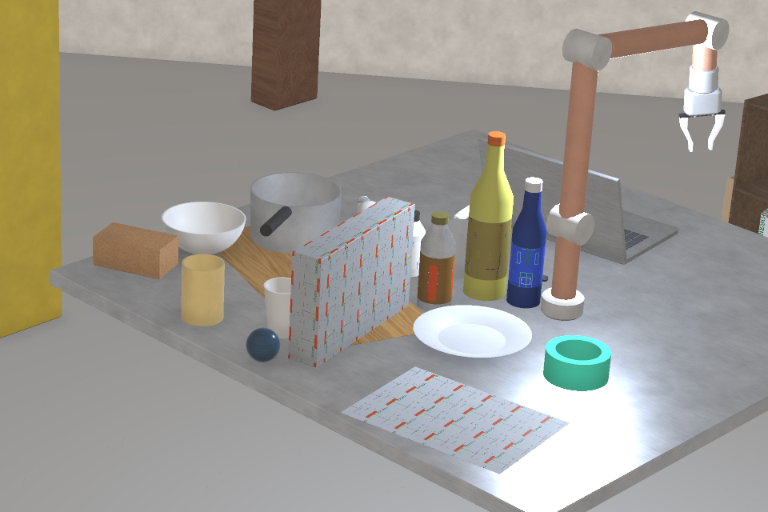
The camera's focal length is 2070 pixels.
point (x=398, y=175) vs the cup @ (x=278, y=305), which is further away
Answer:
Point (x=398, y=175).
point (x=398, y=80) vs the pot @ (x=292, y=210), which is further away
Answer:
Point (x=398, y=80).
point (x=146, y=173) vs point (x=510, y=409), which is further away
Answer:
Point (x=146, y=173).
